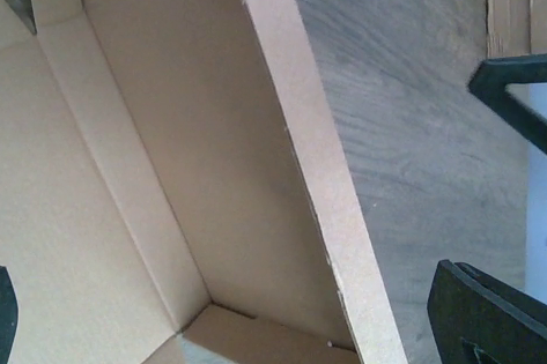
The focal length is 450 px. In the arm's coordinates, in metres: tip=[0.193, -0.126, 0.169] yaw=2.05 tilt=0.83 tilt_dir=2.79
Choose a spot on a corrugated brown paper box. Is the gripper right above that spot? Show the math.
Corrugated brown paper box: at (139, 155)
Spot straight below the gripper: (12, 220)
Offset right in the picture ≈ 0.070 m
Offset up in the picture ≈ 0.032 m
Picture right, in the arm's axes = (cos(yaw), sin(yaw)) = (cos(2.05), sin(2.05)) = (-0.461, 0.887)
Picture up, in the arm's axes = (-sin(yaw), cos(yaw)) = (-0.887, -0.461)
Move = offset right × picture right + offset up × picture up = 0.070 × (-0.461, 0.887) + 0.032 × (-0.887, -0.461) = (-0.061, 0.047) m
Goal = tip + move = (0.193, -0.126) + (-0.061, 0.047) = (0.132, -0.079) m
Length of the move = √((-0.061)² + 0.047²) = 0.077 m
Lined up (within 0.02 m)? 0.077 ≥ 0.02, so no
